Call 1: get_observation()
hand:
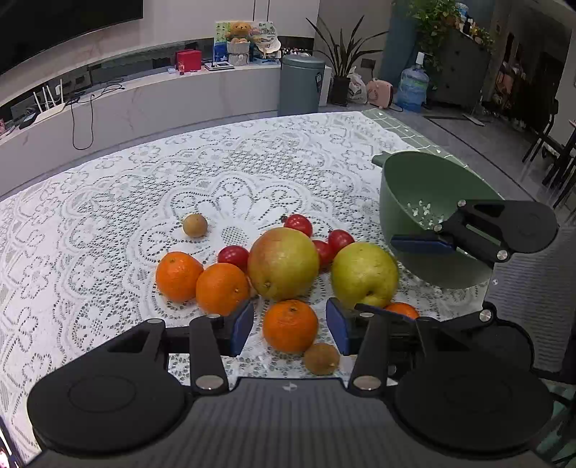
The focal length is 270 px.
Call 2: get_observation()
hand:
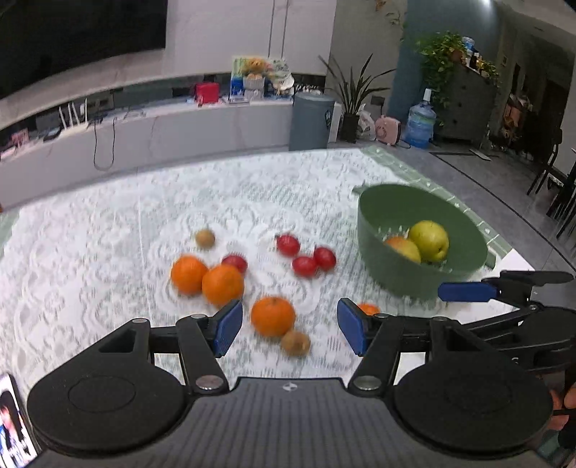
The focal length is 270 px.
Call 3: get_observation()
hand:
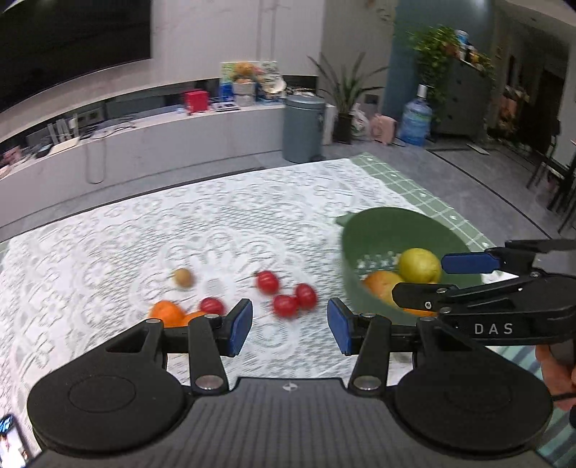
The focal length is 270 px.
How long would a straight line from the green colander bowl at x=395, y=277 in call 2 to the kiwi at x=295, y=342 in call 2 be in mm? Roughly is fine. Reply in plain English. About 137 millimeters, straight-line.
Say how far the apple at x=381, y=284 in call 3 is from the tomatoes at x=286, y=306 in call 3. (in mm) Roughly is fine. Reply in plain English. Straight line: 114 millimeters.
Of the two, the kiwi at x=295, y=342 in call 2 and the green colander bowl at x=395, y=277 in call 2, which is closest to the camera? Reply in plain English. The kiwi is in front.
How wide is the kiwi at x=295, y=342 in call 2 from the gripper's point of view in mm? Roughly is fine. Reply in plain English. Close to 30 millimeters.
